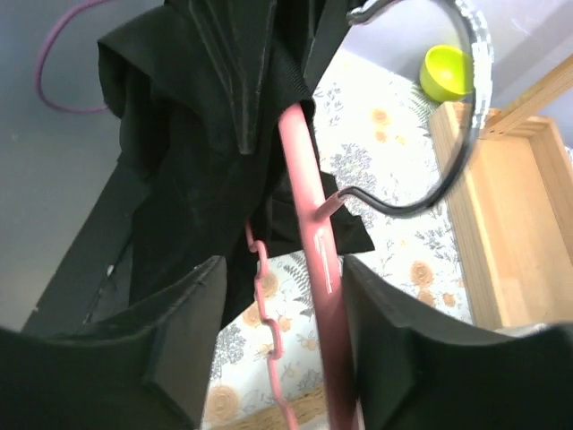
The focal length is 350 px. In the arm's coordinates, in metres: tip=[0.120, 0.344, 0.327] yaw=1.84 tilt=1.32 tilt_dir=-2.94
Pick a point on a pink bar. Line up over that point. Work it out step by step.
Pink bar: at (317, 236)
Spot straight below the gripper: (283, 264)
Offset right in the image ~ 0.004 m
Offset up in the image ~ -0.001 m
Image right, in the arm's axes = (cos(yaw), sin(yaw)) = (cos(1.84), sin(1.84)) = (-0.266, 0.964)
Image up, in the arm's axes = (-sin(yaw), cos(yaw)) = (-0.964, -0.266)
Move = offset right * image right + offset up * image up = 0.004 * (-0.266, 0.964) + (-0.001) * (-0.964, -0.266) = (0.000, 0.004) m
New position = tip + move = (0.120, 0.344) + (0.000, 0.004) = (0.120, 0.348) m
Length of the move = sqrt(0.000**2 + 0.004**2) = 0.004 m
Lined up to begin with (within 0.02 m)? 0.004 < 0.02, so yes
